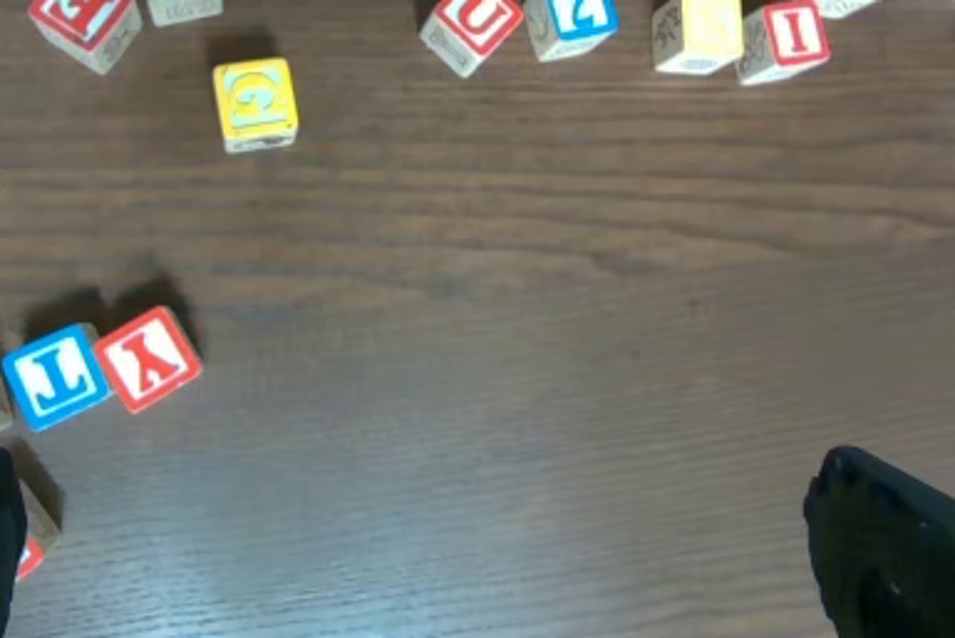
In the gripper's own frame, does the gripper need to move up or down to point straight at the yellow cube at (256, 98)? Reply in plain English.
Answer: To aim directly at the yellow cube at (256, 98), the end effector must shift, in its own frame, down.
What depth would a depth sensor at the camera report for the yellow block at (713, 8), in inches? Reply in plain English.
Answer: The distance from the camera to the yellow block at (713, 8) is 14.6 in.
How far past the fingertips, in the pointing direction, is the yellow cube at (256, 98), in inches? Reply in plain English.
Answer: The along-axis distance from the fingertips to the yellow cube at (256, 98) works out to 9.4 in.
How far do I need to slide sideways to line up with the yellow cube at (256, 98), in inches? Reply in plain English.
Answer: Relative to the jaws, the side-to-side position of the yellow cube at (256, 98) is 2.4 in to the left.
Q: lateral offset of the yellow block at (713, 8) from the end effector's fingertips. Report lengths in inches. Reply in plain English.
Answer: Compared with the fingertips, the yellow block at (713, 8) sits off to the side by 5.5 in to the right.
